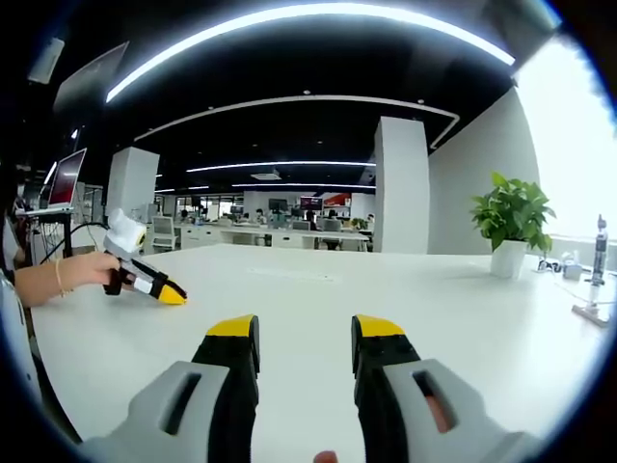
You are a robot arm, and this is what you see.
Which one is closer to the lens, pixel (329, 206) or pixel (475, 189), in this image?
pixel (475, 189)
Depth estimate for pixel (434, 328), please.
0.26 m.
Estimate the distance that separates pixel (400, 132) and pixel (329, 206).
Looks like 2.41 m.
